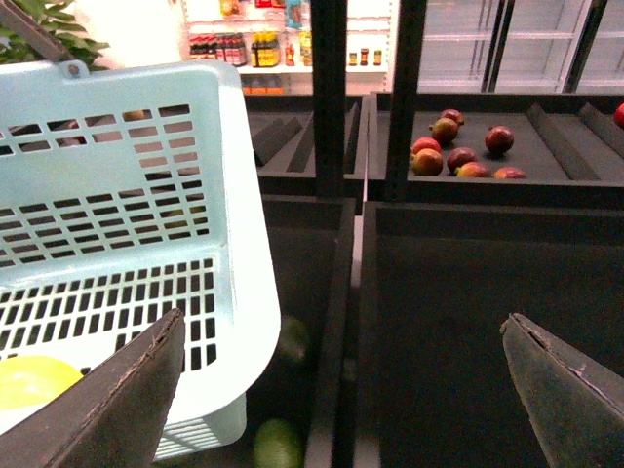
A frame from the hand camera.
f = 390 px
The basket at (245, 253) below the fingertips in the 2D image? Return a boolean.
False.
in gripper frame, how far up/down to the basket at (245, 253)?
Down: 2.9 cm.
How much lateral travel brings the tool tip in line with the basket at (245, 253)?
Left: 4.0 cm.
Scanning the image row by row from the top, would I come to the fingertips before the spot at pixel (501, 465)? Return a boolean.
True.
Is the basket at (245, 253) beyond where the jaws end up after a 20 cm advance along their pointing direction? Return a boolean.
False
